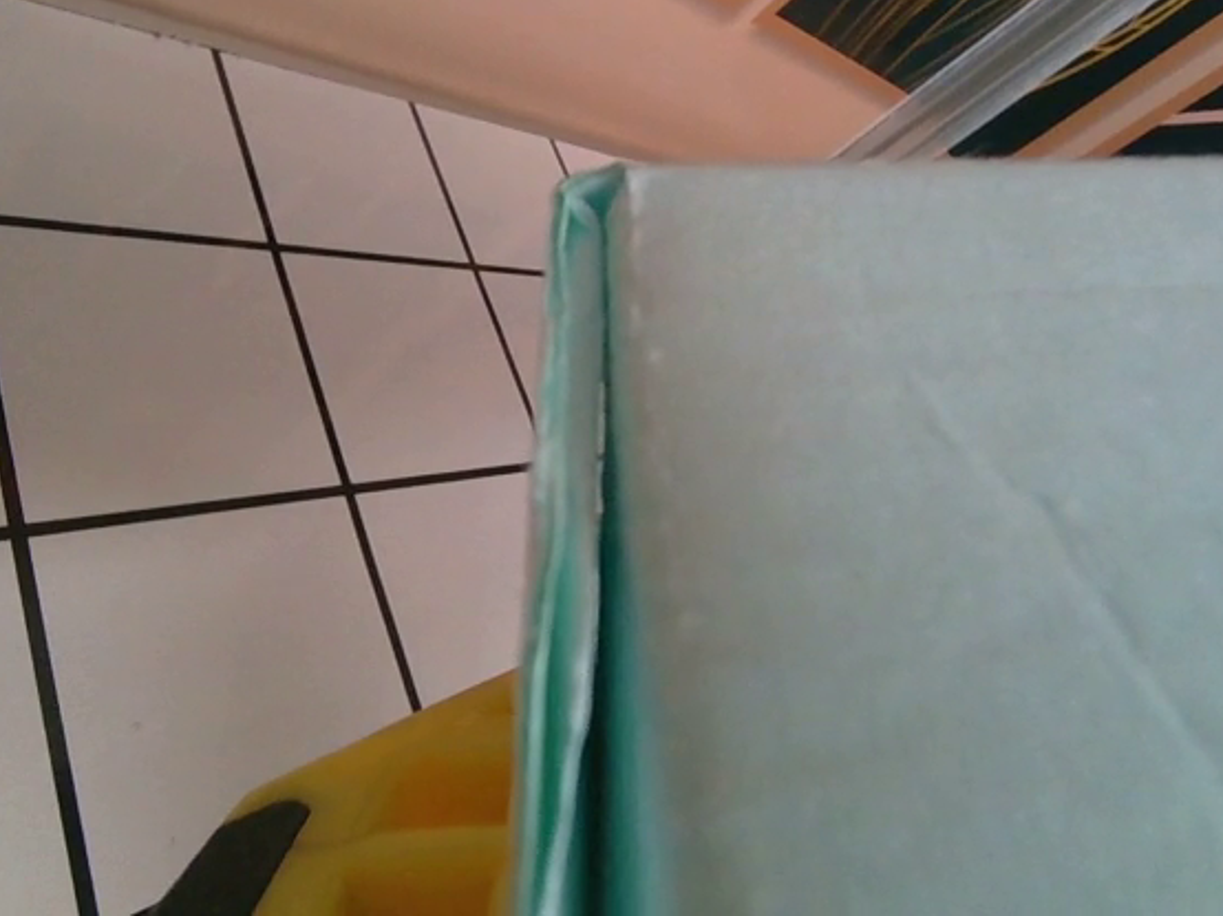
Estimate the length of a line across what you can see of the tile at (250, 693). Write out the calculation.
Actual span ~ 9.2 cm
Edges: (67, 729), (393, 666)
Span in the image = sqrt((393 - 67)**2 + (729 - 666)**2) = 332 px
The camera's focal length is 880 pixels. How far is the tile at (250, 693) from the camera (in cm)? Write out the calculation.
Depth = focal length * actual span / span in the image = 880 * 9.2 / 332 = 24.4 cm
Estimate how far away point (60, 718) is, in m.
0.213
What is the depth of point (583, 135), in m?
0.541
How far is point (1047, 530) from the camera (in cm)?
6.6
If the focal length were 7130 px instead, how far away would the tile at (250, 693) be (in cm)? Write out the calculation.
Depth = focal length * actual span / span in the image = 7130 * 9.2 / 332 = 197.6 cm
